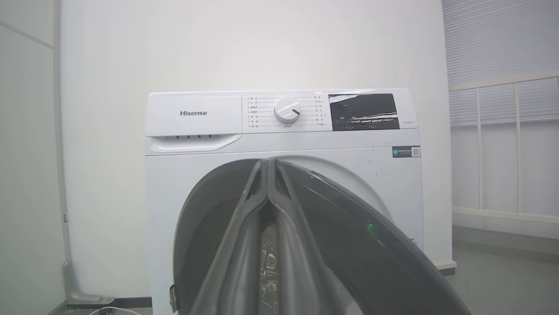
How wide should I open the fingers to get around the white dial? No need to be exact.
54 mm
